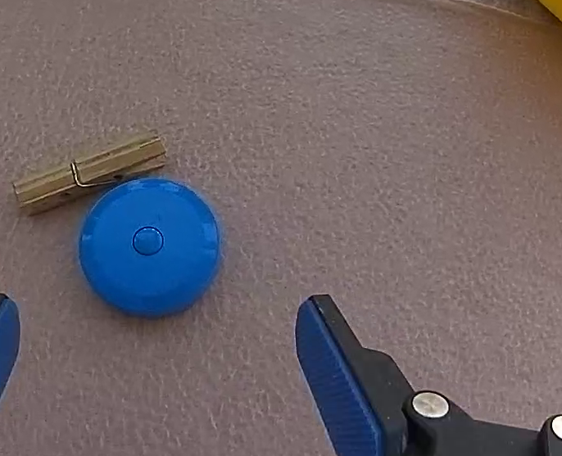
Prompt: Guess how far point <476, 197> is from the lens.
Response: Approx. 0.205 m.

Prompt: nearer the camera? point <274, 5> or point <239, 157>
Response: Point <239, 157>.

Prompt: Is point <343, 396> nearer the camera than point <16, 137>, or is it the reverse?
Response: Point <343, 396>.

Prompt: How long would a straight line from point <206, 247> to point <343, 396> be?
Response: Approx. 0.090 m.

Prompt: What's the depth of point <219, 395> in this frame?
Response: Approx. 0.166 m.

